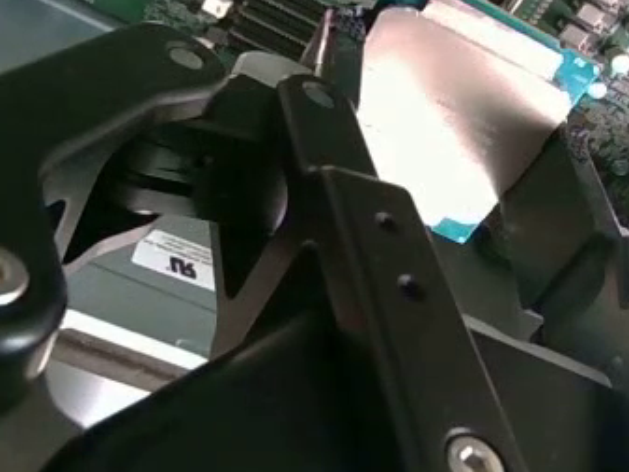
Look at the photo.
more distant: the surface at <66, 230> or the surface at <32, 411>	the surface at <66, 230>
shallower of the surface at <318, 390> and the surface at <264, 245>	the surface at <318, 390>
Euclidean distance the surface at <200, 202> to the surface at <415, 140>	5 cm
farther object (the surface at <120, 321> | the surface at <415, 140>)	the surface at <120, 321>
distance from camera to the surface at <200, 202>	11 cm
